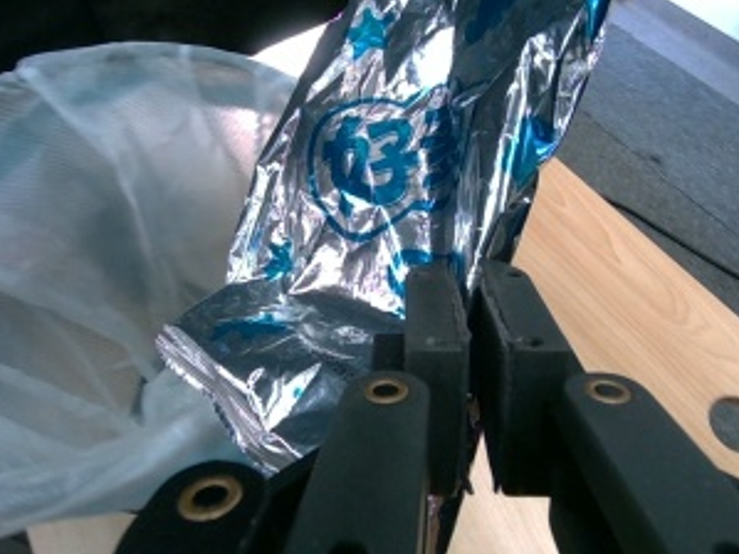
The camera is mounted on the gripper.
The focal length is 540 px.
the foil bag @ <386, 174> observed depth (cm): 15.1
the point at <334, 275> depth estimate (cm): 15.6
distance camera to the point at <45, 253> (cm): 33.3
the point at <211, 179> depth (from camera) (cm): 35.9
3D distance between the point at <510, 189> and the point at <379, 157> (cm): 5.4
